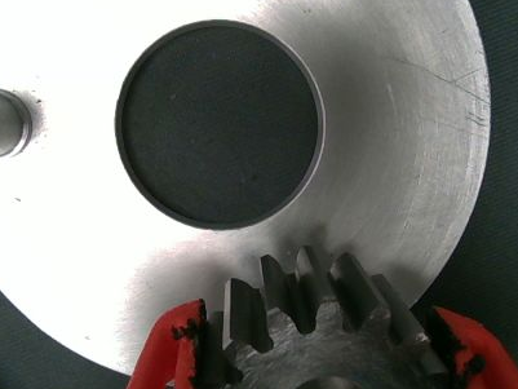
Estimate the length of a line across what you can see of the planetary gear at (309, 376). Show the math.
Real span ≈ 3.6 cm
Opposite edges: (221, 376), (446, 376)
Span in the image = 446 - 221 = 225 px
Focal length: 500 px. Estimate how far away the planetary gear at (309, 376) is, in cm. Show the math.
Depth = focal length · real span / span in the image = 500 · 3.6 / 225 = 8.0 cm
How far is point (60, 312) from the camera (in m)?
0.124
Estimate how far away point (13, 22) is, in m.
0.111
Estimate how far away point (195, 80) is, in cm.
12.2
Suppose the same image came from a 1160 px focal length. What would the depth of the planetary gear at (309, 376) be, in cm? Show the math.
Depth = focal length · real span / span in the image = 1160 · 3.6 / 225 = 18.6 cm
